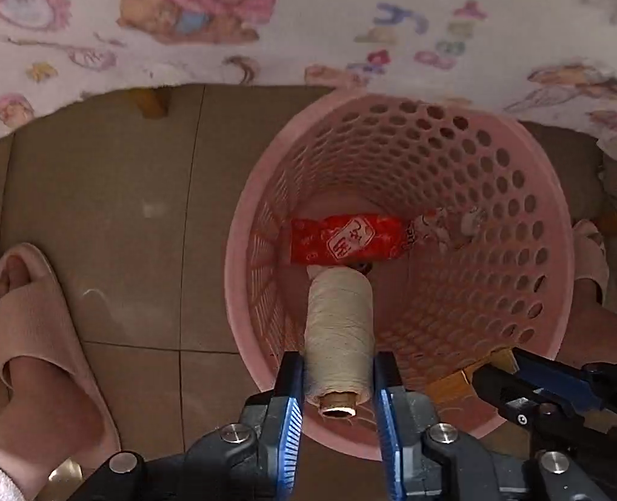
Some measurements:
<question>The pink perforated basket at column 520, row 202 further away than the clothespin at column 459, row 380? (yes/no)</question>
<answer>Yes</answer>
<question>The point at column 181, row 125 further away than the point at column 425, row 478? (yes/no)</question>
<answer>Yes</answer>
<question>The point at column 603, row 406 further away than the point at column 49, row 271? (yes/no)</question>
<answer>No</answer>
